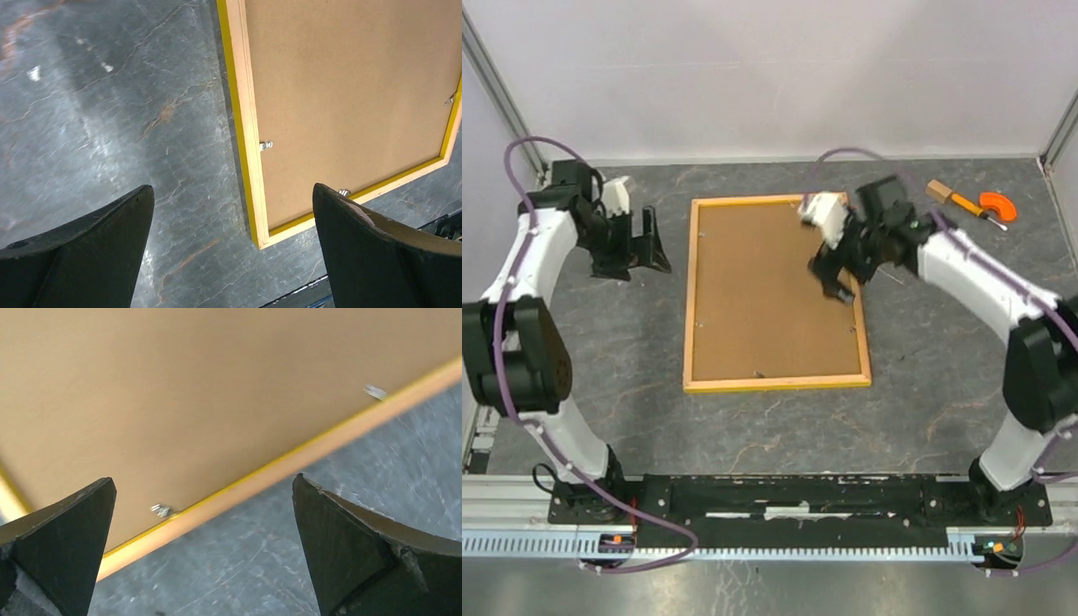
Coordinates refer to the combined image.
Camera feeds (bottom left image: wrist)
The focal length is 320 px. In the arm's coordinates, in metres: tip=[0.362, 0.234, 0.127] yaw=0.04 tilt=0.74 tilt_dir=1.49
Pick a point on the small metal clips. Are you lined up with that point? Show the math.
Small metal clips: at (162, 509)
Going straight down, the gripper lands at: (189, 448)
Gap right in the picture ≈ -0.024 m
Gap up in the picture ≈ -0.052 m
Picture right, in the arm's axes = (cos(yaw), sin(yaw)) = (cos(0.04), sin(0.04)) = (0.999, 0.040)
Picture up, in the arm's axes = (-sin(yaw), cos(yaw)) = (-0.040, 0.999)
Move = gap right × picture right + gap up × picture up = -0.024 × (0.999, 0.040) + (-0.052) × (-0.040, 0.999) = (-0.022, -0.053) m
Target = tip + move = (0.362, 0.234) + (-0.022, -0.053) = (0.340, 0.181) m
Distance to move = √((-0.022)² + (-0.053)²) = 0.057 m
Lined up (within 0.02 m)? 0.057 ≥ 0.02, so no
